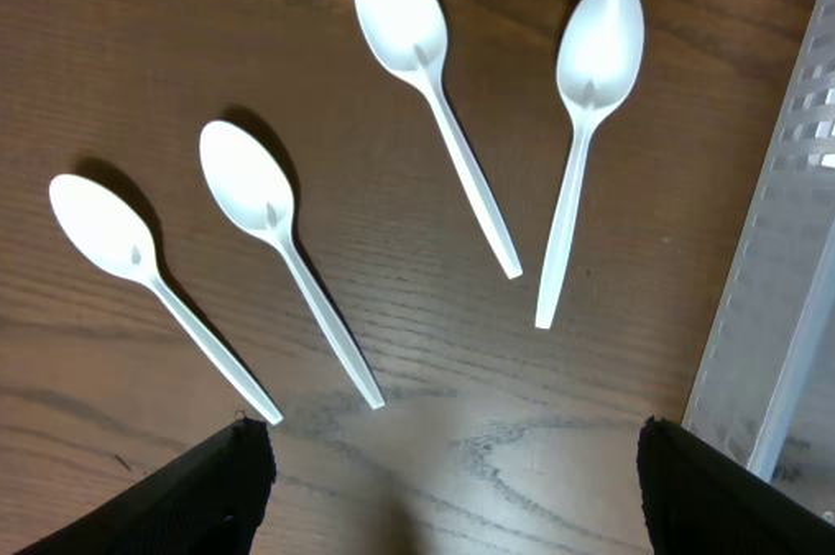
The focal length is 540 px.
**Question:** tool tip to the white plastic spoon @ (106, 229), distance please
**Answer:** 10.0 in

